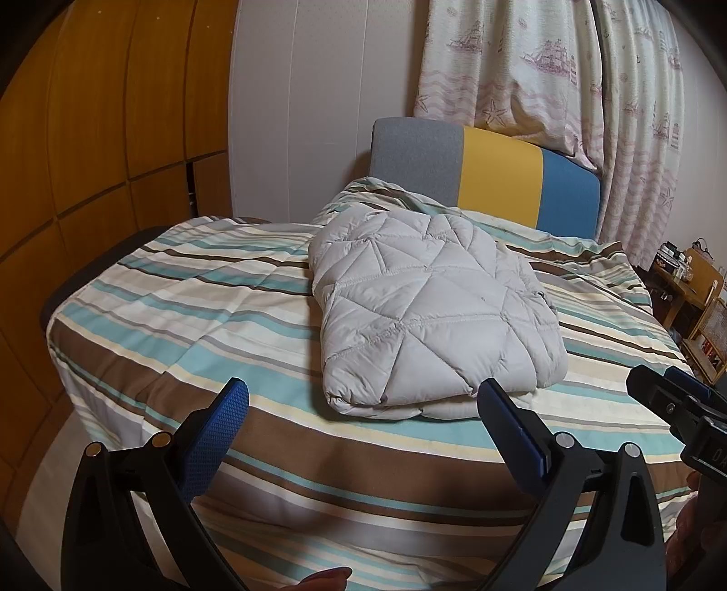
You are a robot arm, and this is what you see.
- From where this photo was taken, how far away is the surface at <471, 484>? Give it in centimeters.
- approximately 21.8cm
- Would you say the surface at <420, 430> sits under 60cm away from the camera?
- yes
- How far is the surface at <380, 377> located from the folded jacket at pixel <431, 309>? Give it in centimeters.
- approximately 8.1cm
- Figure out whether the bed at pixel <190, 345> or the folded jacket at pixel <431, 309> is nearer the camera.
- the folded jacket
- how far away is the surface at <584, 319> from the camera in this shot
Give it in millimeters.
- approximately 472mm
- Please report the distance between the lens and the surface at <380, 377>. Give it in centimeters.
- approximately 23.2cm
